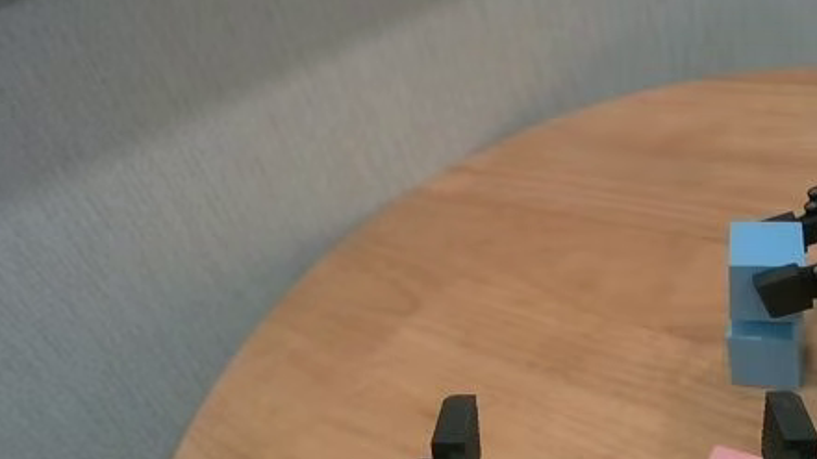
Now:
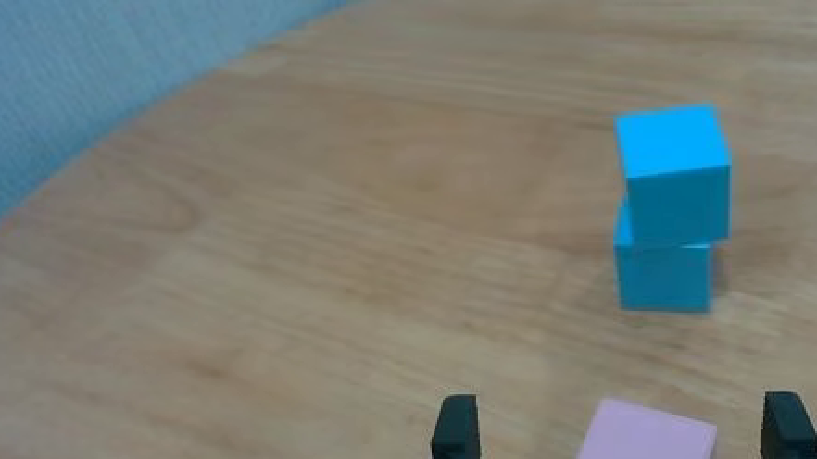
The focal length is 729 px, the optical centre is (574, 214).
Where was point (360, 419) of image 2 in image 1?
[543, 455]
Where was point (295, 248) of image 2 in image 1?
[490, 331]
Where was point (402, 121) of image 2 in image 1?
[565, 233]
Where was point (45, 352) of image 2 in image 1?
[322, 399]
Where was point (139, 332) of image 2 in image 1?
[385, 387]
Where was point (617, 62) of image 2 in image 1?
[735, 186]
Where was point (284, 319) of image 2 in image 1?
[485, 382]
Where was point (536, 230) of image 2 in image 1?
[669, 323]
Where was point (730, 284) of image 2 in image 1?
out of view
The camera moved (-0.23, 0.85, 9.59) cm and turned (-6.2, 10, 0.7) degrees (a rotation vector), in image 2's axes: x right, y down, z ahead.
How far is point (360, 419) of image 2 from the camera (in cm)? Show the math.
In image 1: (543, 455)
Lens distortion: small
With the camera's turn undone = (543, 455) rotated by (6.2, -10, -0.7) degrees = (418, 375)
Parallax in x = 418 - 360 = 58 px
Pixels from centre = 418 - 574 = -156 px
Depth = (focal length · move right - pixels from centre · move ahead) / parallax = (729 · (-0.23) - (-156) · 9.59) / 58 = (-167.67 - (-1496.04)) / 58 = 1328.37 / 58 = 22.9 cm
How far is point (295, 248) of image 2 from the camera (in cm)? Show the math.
In image 1: (490, 331)
Lens distortion: small
With the camera's turn undone = (490, 331) rotated by (6.2, -10, -0.7) degrees = (360, 256)
Parallax in x = 360 - 295 = 65 px
Pixels from centre = 360 - 574 = -214 px
Depth = (focal length · move right - pixels from centre · move ahead) / parallax = (729 · (-0.23) - (-214) · 9.59) / 65 = (-167.67 - (-2052.26)) / 65 = 1884.59 / 65 = 29.0 cm
